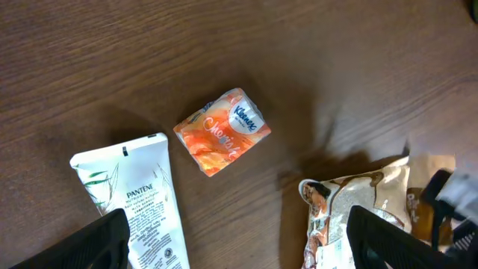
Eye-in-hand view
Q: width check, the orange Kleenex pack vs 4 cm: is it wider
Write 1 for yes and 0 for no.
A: 1
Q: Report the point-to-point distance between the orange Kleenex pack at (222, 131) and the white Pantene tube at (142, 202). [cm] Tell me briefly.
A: It comes to 8.8 cm.
